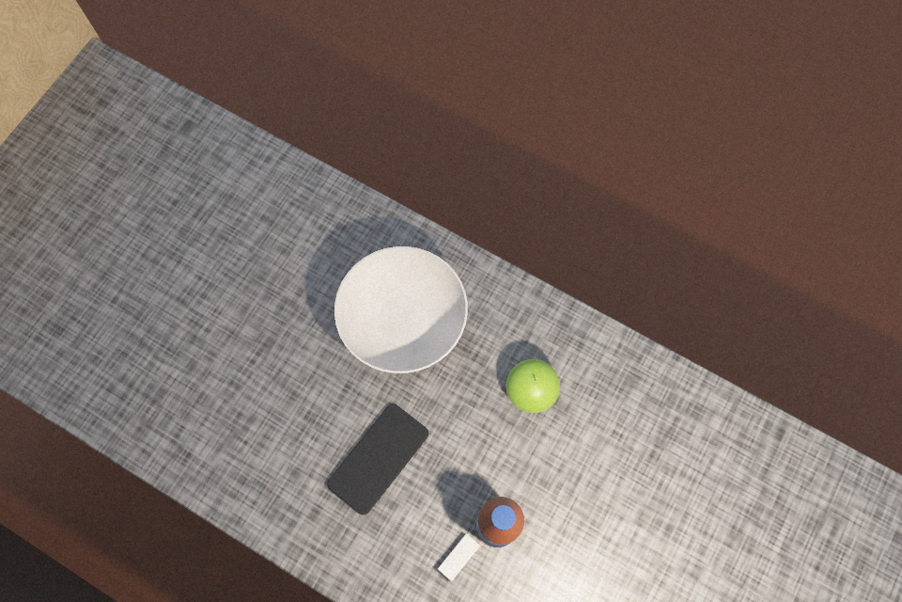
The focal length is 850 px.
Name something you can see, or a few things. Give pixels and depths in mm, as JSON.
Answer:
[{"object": "bowl", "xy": [400, 309], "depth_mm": 1310}, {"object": "block", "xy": [458, 557], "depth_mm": 1183}]

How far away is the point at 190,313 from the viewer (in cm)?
131.2

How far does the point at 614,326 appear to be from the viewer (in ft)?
4.284

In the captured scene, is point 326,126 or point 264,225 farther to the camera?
point 326,126

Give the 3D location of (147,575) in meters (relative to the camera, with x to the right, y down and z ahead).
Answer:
(-0.667, 0.601, 1.861)

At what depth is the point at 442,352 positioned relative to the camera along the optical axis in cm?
125.6

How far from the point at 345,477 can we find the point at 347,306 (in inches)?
9.94

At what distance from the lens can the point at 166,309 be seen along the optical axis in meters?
1.314

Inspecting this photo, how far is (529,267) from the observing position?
209.0 cm

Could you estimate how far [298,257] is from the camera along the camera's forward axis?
1.342 m

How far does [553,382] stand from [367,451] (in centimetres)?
28.8

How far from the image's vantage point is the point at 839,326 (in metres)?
2.042

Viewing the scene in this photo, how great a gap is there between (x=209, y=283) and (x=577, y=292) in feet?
3.315

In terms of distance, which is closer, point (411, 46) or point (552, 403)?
point (552, 403)

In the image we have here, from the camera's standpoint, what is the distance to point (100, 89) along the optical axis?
1438mm

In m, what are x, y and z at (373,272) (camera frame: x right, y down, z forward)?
(-0.119, -0.044, 1.300)

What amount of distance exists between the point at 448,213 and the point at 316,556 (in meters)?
1.119

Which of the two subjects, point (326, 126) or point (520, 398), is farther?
point (326, 126)
